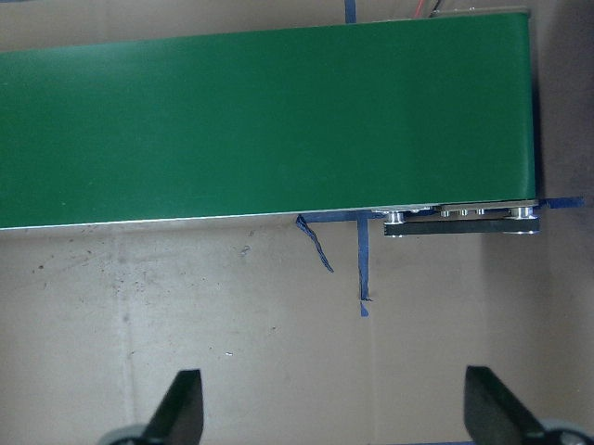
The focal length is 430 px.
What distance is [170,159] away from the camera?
0.36m

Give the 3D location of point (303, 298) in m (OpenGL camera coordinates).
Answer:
(0.004, -0.076, -0.435)

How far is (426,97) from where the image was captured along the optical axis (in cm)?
35.0

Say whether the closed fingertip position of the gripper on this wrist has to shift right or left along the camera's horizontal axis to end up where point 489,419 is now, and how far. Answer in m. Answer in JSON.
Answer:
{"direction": "right", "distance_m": 0.044}

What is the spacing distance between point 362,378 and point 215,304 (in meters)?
0.17

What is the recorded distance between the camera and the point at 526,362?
0.43m

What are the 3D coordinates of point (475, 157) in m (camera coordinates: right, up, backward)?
(0.143, 0.053, -0.349)

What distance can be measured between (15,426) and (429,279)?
18.10 inches

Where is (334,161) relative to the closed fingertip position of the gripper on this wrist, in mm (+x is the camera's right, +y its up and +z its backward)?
(18, 108, -195)

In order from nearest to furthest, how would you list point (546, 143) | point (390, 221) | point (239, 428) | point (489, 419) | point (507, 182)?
point (489, 419), point (507, 182), point (390, 221), point (546, 143), point (239, 428)

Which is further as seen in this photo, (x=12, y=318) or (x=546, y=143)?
(x=12, y=318)

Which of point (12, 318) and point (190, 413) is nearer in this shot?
point (190, 413)

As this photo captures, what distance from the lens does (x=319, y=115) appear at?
35.4cm

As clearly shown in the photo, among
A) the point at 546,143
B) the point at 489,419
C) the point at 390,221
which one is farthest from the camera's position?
the point at 546,143

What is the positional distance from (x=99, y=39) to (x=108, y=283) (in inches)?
9.71

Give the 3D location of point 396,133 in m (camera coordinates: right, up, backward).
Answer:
(0.080, 0.072, -0.352)

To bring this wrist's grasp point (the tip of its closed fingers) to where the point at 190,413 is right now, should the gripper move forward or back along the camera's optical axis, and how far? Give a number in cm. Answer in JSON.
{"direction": "back", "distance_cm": 3.0}

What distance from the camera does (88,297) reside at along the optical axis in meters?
0.44

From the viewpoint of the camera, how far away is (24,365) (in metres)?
0.45

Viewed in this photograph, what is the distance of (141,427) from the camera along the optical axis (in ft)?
1.47

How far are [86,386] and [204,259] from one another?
18.4 centimetres

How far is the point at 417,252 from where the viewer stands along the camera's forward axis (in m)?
0.43

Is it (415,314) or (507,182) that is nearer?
(507,182)

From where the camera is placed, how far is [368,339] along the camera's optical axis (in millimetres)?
434

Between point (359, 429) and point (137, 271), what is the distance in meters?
0.28

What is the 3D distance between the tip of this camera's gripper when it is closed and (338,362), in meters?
0.29

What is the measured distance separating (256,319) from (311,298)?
6.0 cm
